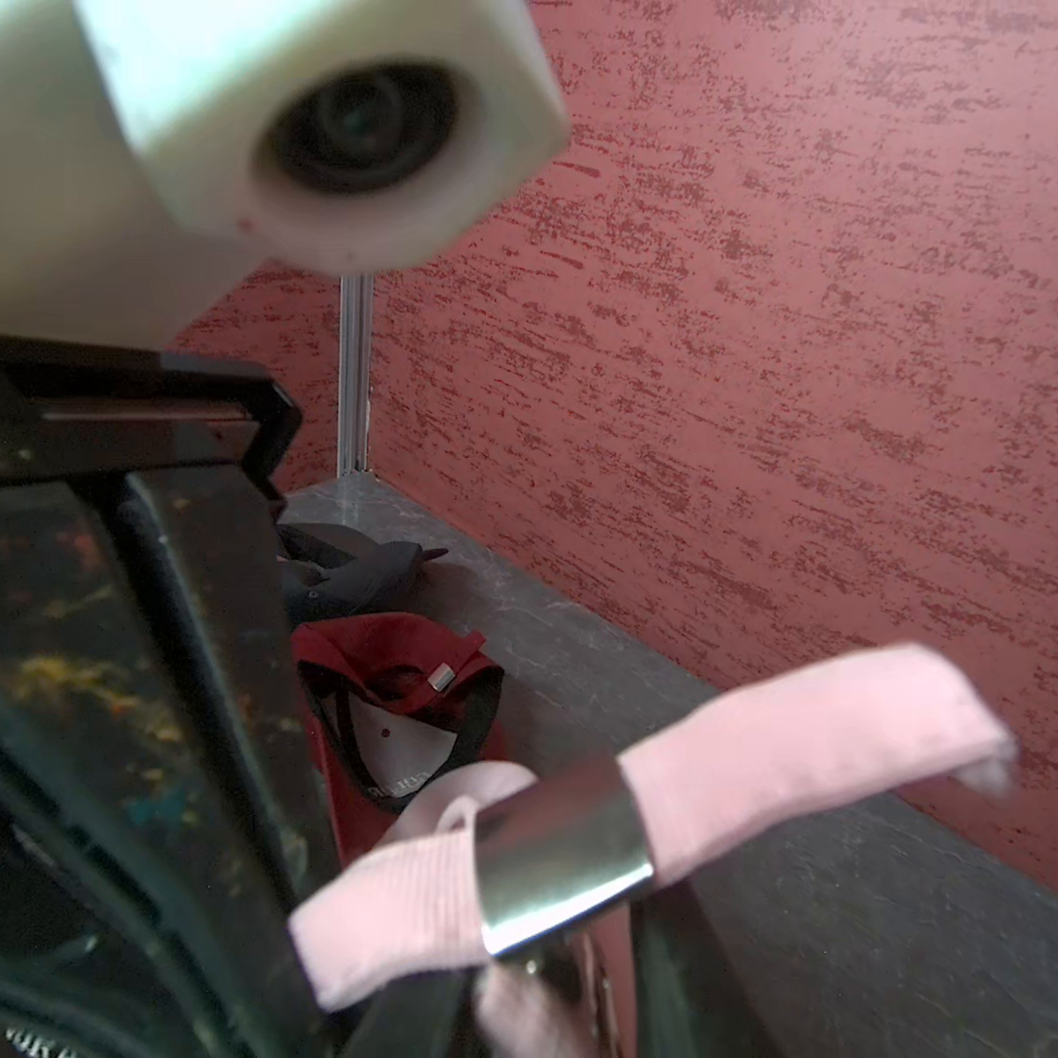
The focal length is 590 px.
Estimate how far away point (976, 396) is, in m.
0.482
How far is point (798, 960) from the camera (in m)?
0.456
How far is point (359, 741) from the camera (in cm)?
53.7
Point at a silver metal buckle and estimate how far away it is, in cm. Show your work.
Position in the image: (558, 839)
Endpoints: (478, 887), (638, 817)
Apparent size = √((638 - 478)² + (887 - 817)²) = 175 px
Actual size ≈ 2.0 cm
Depth = focal length × actual size / apparent size = 590 × 2.0 / 175 = 6.7 cm
